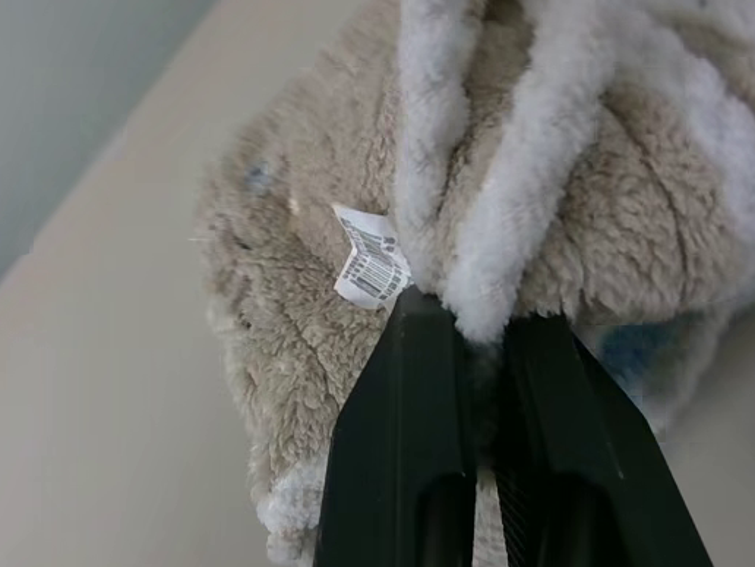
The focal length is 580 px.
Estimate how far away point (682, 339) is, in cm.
10.1
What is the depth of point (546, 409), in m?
0.063
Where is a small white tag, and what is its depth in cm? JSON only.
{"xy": [373, 276], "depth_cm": 11.2}
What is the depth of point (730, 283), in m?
0.077
